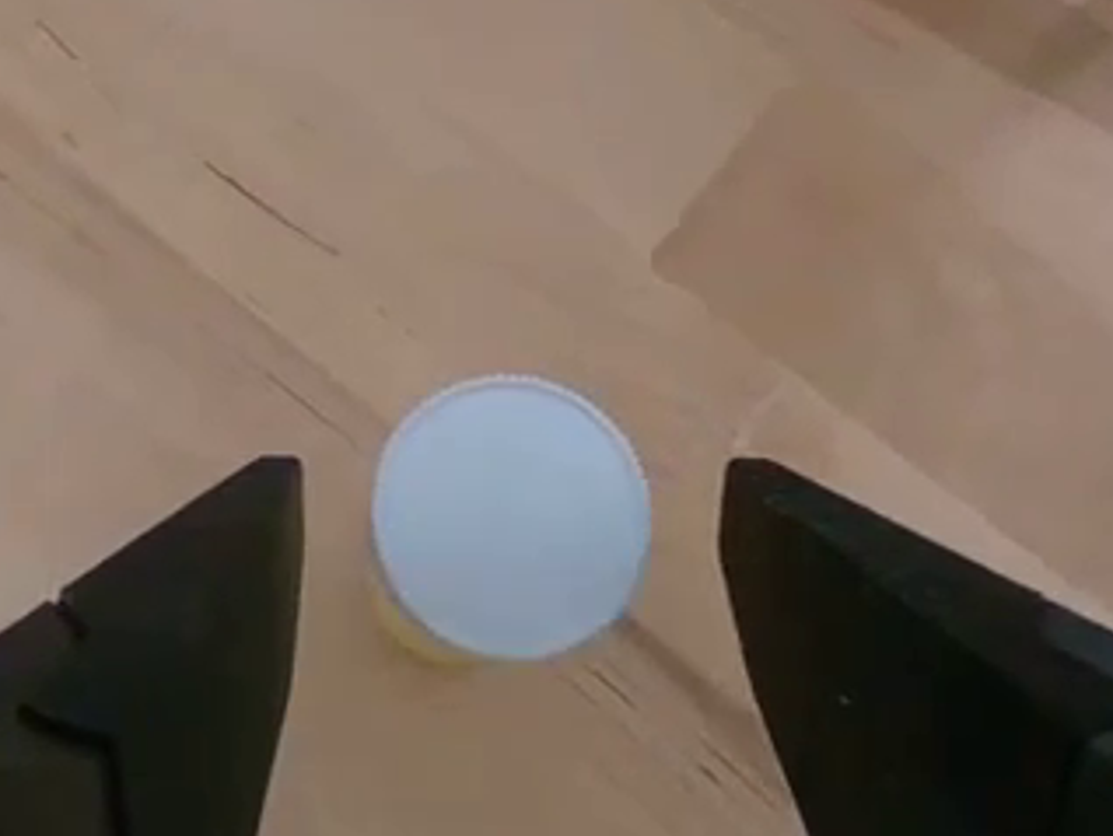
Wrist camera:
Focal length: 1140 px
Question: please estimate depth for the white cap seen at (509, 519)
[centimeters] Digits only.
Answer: 10.0

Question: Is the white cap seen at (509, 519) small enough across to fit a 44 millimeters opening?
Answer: Yep.

